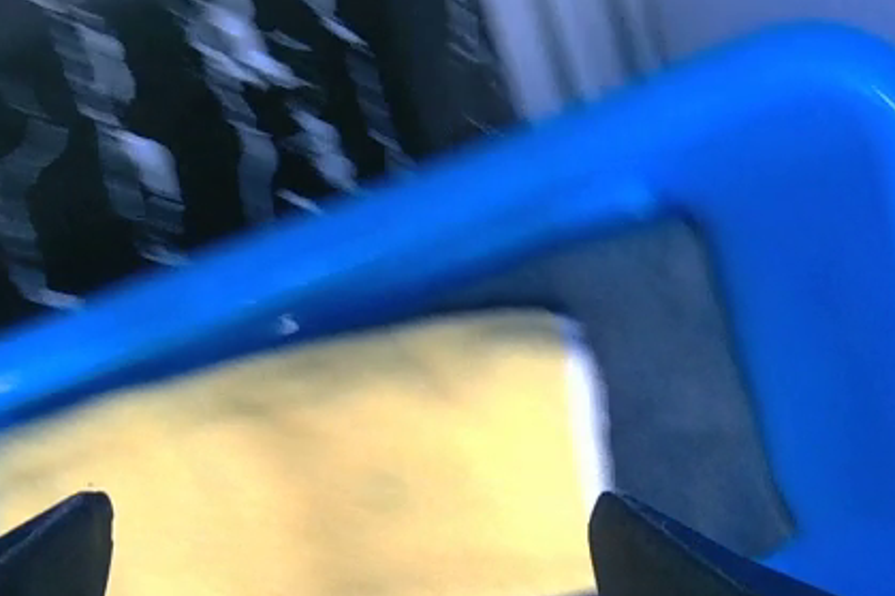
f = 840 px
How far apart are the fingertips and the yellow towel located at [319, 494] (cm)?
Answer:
18.2
